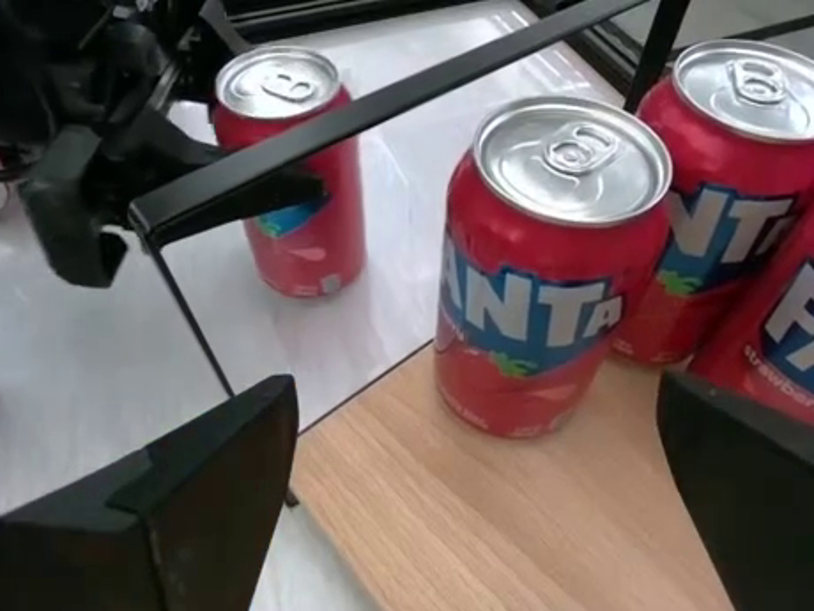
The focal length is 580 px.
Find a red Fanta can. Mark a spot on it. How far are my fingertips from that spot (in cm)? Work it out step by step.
Where the fingertips would meet: at (476, 414), depth ≈ 10.9 cm
Red Fanta can: at (556, 227), depth ≈ 14.9 cm
Ahead = object depth − fingertip depth = 14.9 − 10.9 = 4.0 cm
Right of the fingertips ≈ 2.5 cm
Down from the fingertips ≈ -4.1 cm
Distance = √(ahead² + right² + down²) = √(4.0² + 2.5² + (-4.1)²) = 6.2 cm
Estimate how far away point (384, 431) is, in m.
0.240
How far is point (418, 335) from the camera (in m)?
0.324
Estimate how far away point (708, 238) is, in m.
0.189
